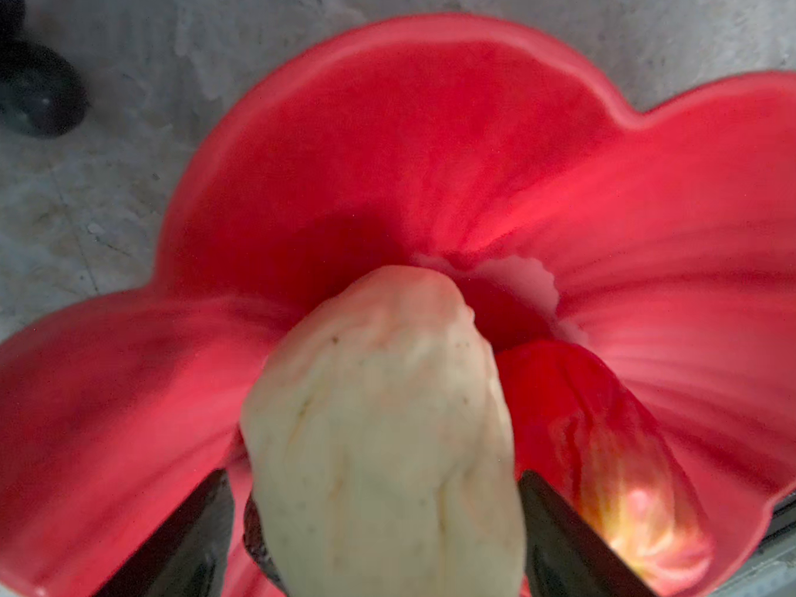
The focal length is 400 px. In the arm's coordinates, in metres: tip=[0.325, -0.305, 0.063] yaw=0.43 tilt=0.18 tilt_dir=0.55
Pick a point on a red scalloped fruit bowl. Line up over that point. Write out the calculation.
Red scalloped fruit bowl: pixel (427, 144)
Going straight down, the gripper lands at: (348, 342)
Gap right in the picture ~ 0.015 m
Gap up in the picture ~ 0.071 m
Picture right, in the arm's axes = (cos(yaw), sin(yaw)) = (cos(0.43), sin(0.43)) = (0.909, 0.417)
Picture up, in the arm's axes = (-sin(yaw), cos(yaw)) = (-0.417, 0.909)
Move = gap right * picture right + gap up * picture up = 0.015 * (0.909, 0.417) + 0.071 * (-0.417, 0.909) = (-0.016, 0.071) m
Goal = tip + move = (0.325, -0.305) + (-0.016, 0.071) = (0.309, -0.234) m
Length of the move = sqrt((-0.016)**2 + 0.071**2) = 0.073 m
Lined up already (within 0.02 m)? 0.073 >= 0.02, so no
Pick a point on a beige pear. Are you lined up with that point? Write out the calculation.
Beige pear: pixel (384, 418)
Going straight down, the gripper lands at: (348, 342)
Gap right in the picture ~ 0.000 m
Gap up in the picture ~ 0.029 m (measured in the arm's xy plane; from this camera angle, the point appears below the landing spot)
Picture right, in the arm's axes = (cos(yaw), sin(yaw)) = (cos(0.43), sin(0.43)) = (0.909, 0.417)
Picture up, in the arm's axes = (-sin(yaw), cos(yaw)) = (-0.417, 0.909)
Move = gap right * picture right + gap up * picture up = 0.000 * (0.909, 0.417) + 0.029 * (-0.417, 0.909) = (-0.012, 0.026) m
Goal = tip + move = (0.325, -0.305) + (-0.012, 0.026) = (0.313, -0.279) m
Length of the move = sqrt((-0.012)**2 + 0.026**2) = 0.029 m
Lined up (within 0.02 m)? 0.029 >= 0.02, so no
